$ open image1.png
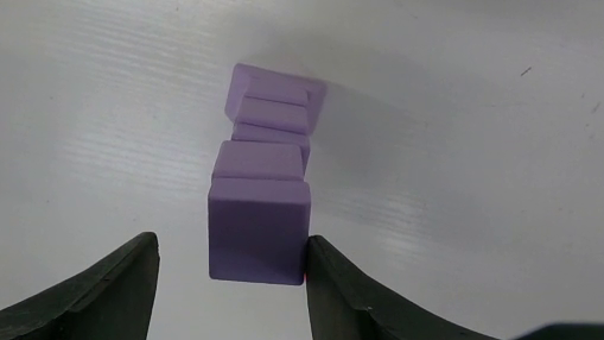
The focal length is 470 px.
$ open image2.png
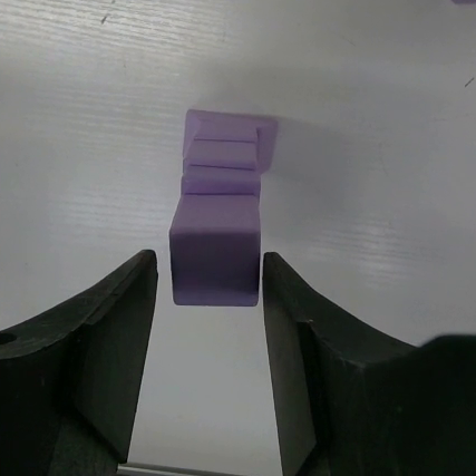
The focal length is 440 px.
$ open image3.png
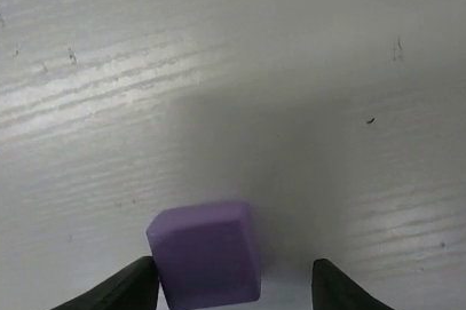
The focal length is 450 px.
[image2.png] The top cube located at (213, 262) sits 13.5 cm from the camera.
